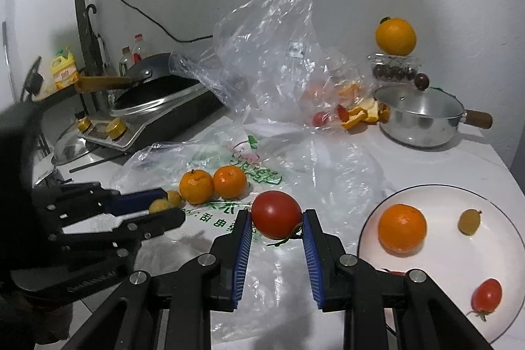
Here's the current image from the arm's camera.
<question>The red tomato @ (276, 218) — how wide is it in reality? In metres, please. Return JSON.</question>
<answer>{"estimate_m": 0.027}</answer>
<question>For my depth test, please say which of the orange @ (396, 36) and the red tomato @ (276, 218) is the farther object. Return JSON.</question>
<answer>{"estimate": "orange"}</answer>
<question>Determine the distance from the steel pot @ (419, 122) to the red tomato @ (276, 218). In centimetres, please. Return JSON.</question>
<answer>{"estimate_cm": 29.4}</answer>
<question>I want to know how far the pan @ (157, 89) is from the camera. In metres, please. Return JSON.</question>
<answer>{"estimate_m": 0.462}</answer>
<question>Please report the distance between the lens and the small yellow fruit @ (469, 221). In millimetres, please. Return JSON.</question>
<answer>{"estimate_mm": 159}</answer>
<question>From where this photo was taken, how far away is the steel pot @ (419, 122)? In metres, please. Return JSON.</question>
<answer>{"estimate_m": 0.296}</answer>
